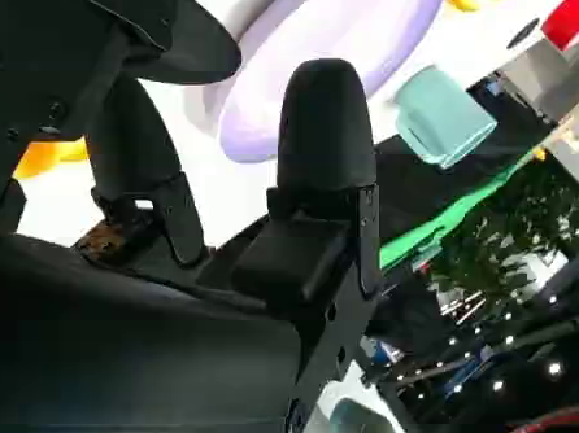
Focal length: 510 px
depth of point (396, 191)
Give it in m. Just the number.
1.052

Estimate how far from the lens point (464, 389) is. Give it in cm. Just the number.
474.7

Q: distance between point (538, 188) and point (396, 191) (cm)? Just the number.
281.0

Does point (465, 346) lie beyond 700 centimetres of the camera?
No.

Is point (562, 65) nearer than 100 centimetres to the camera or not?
No.

